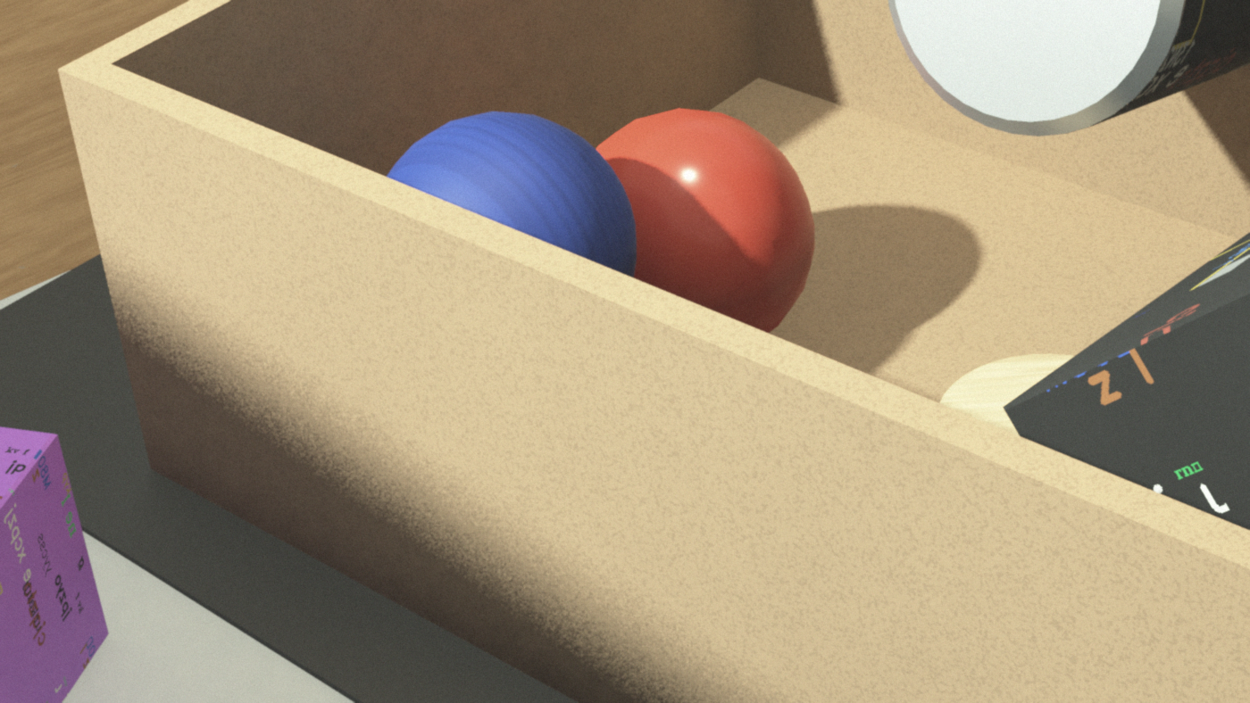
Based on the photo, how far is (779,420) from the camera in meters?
0.462

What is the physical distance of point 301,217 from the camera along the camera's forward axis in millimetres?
537

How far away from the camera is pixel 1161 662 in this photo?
425mm

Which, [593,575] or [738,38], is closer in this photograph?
[593,575]

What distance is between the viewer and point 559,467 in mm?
518

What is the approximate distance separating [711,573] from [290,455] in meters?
0.136

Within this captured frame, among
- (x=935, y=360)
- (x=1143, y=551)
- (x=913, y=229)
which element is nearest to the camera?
(x=1143, y=551)

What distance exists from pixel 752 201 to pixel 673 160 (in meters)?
0.023

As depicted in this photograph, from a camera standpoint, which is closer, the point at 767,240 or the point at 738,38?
the point at 767,240

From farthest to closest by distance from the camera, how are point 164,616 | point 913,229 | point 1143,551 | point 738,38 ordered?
point 738,38 → point 913,229 → point 164,616 → point 1143,551

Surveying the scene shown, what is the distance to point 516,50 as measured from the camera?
68.8 cm

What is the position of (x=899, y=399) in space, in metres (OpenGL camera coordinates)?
(0.050, -0.009, -0.445)

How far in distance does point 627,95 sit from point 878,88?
3.15 inches

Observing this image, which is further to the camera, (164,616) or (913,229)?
(913,229)

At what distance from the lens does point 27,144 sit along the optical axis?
102.4cm

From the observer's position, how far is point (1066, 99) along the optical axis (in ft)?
1.808

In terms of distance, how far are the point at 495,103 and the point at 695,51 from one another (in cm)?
9.1

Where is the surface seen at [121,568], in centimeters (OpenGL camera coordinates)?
(-12.7, -5.5, -61.4)

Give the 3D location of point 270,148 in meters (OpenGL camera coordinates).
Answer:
(-0.078, 0.045, -0.537)

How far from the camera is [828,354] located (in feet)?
2.162

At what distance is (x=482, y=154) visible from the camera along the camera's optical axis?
1.894 ft

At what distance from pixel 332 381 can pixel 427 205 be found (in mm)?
67

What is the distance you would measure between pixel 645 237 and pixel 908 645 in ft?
0.591
